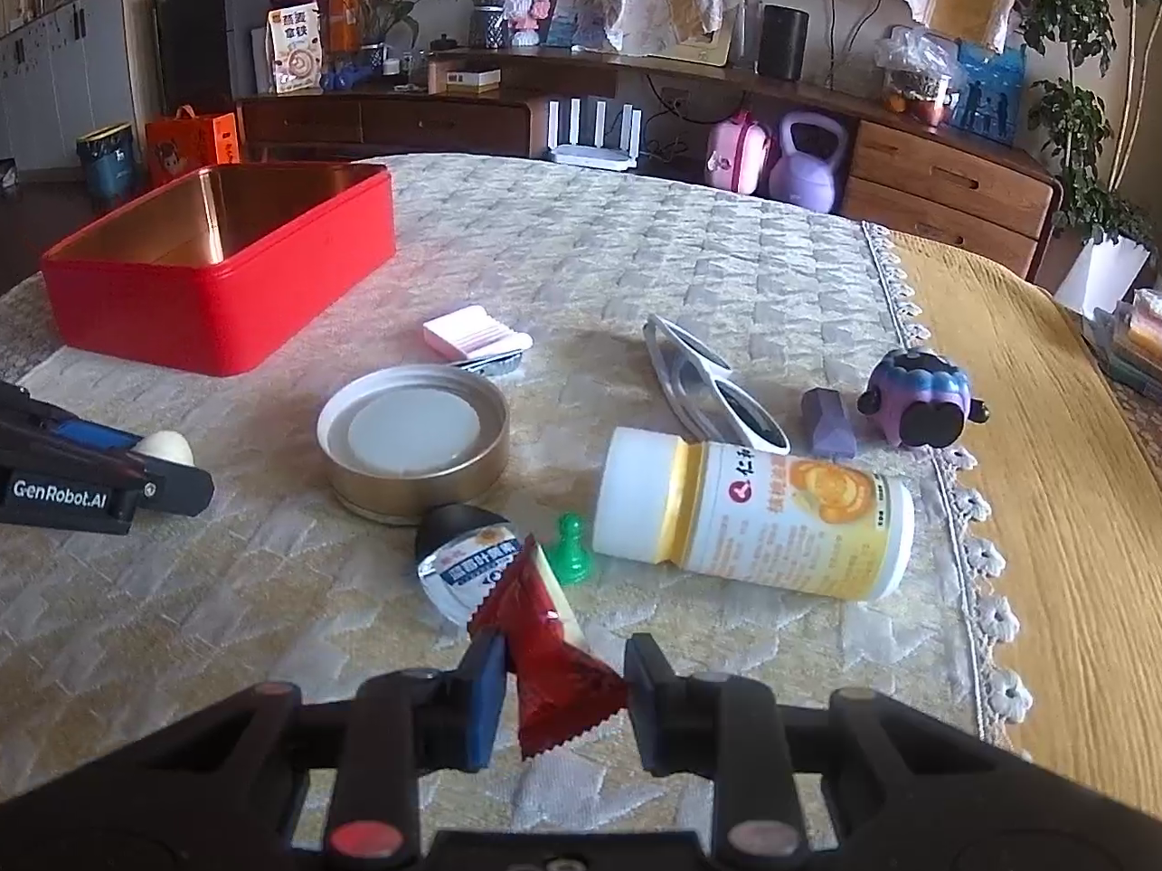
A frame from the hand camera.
Edge to edge, the white pill bottle @ (790,522) spans 41 mm.
Measured point to point, the white pill bottle @ (790,522) and the purple toy @ (916,396) are 117 mm apart.
The range from the camera to the white pill bottle @ (790,522) is 201 mm.
Between the red packet @ (570,690) and the purple toy @ (916,396), the more distant from the lens is the purple toy.
